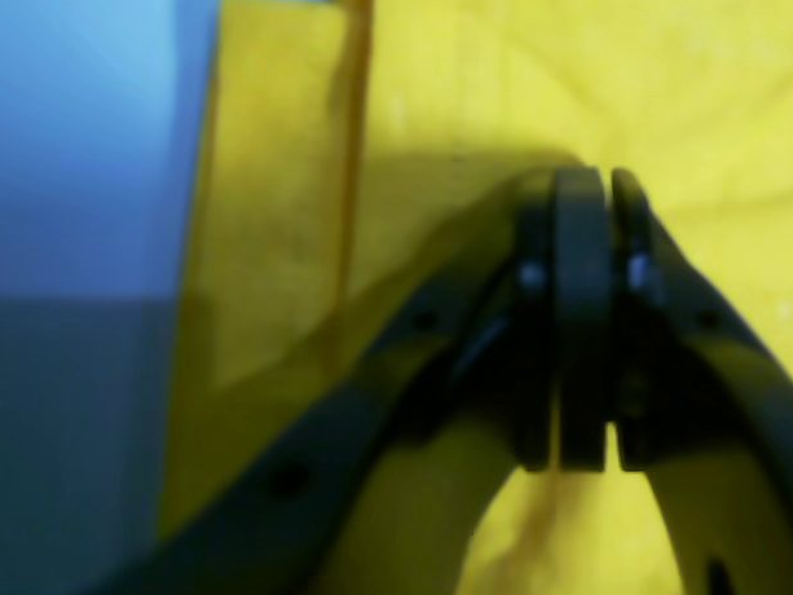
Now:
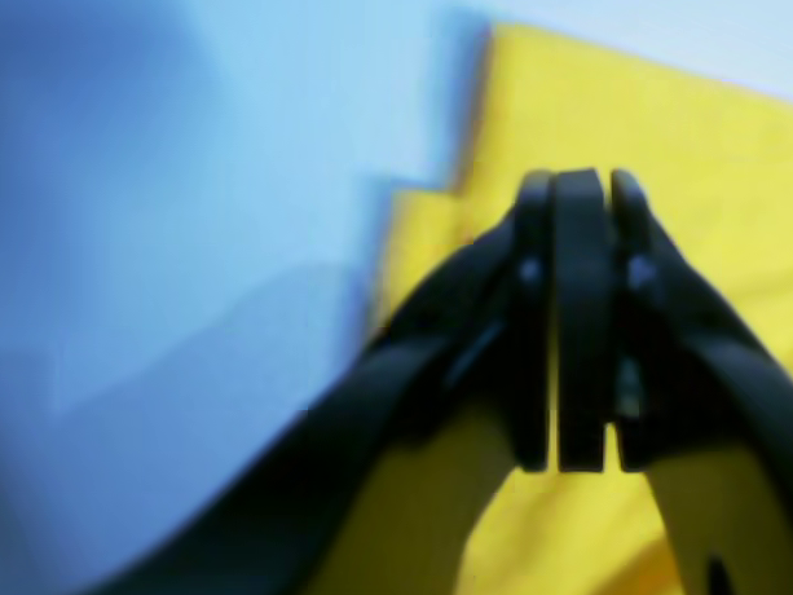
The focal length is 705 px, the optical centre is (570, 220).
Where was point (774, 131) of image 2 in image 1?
out of view
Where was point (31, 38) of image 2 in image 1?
out of view
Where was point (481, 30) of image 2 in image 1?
out of view
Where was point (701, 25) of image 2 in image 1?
out of view
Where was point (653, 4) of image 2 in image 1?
out of view
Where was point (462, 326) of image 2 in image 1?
on the gripper
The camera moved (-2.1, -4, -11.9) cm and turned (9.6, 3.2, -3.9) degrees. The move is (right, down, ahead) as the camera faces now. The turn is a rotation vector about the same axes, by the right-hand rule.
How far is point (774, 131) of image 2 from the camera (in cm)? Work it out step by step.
Same point in image 1: out of view, so can't triangulate
Depth: about 23.4 cm
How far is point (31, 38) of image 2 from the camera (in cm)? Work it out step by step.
Same point in image 1: out of view, so can't triangulate
Depth: about 19.2 cm
